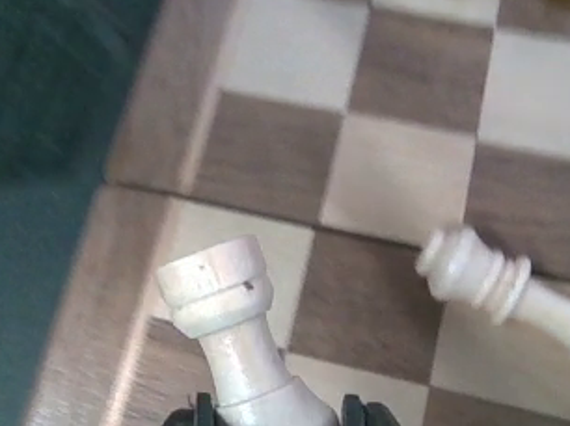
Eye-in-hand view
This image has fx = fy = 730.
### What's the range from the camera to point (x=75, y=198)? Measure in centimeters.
The camera is 20 cm from point (x=75, y=198).

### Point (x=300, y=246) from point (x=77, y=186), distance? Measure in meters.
Around 0.07 m, point to point.

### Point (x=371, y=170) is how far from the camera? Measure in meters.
Somewhere near 0.17 m.

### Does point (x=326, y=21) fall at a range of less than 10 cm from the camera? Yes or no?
no

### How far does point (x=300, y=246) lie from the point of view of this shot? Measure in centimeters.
Somewhere near 16 cm.

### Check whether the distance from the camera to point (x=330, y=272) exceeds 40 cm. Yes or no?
no

